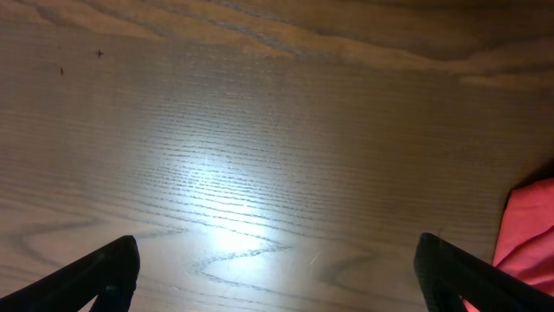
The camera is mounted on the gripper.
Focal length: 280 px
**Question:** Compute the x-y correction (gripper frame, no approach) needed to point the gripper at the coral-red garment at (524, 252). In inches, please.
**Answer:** 9.5 inches to the right, then 5.0 inches down

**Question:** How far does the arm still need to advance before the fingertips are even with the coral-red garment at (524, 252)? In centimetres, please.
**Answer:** 13.7 centimetres

